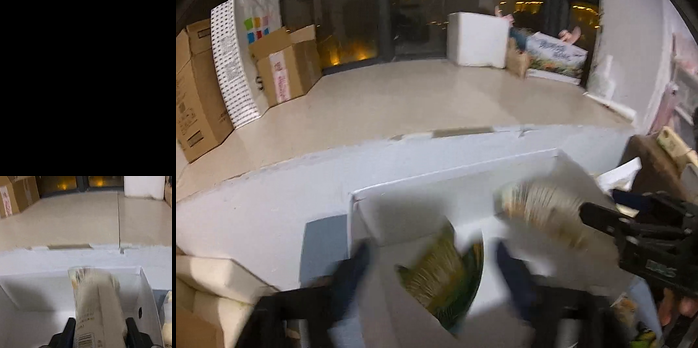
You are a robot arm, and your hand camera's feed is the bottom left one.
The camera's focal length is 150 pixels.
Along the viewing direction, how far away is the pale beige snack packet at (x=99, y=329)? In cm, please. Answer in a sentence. In camera coordinates, the pale beige snack packet at (x=99, y=329) has a depth of 8.8 centimeters.
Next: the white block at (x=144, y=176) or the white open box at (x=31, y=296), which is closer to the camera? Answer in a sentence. Of the white block at (x=144, y=176) and the white open box at (x=31, y=296), the shallower in depth is the white open box.
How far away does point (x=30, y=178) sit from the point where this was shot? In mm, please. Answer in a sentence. Seen from the camera, point (x=30, y=178) lies at a depth of 619 millimeters.
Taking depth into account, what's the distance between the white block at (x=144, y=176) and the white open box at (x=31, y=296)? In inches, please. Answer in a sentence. The Euclidean distance from the white block at (x=144, y=176) to the white open box at (x=31, y=296) measures 21.6 inches.
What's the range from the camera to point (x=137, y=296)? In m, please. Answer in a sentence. Relative to the camera, point (x=137, y=296) sits at a depth of 0.240 meters.
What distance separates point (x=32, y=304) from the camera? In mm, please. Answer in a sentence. Point (x=32, y=304) sits 291 millimeters from the camera.
